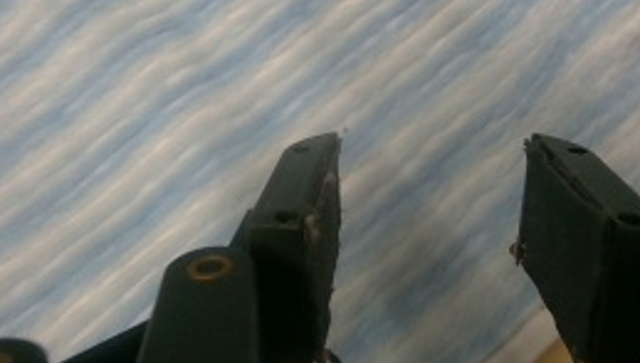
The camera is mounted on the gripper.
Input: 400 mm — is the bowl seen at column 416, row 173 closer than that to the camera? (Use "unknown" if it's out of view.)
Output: unknown
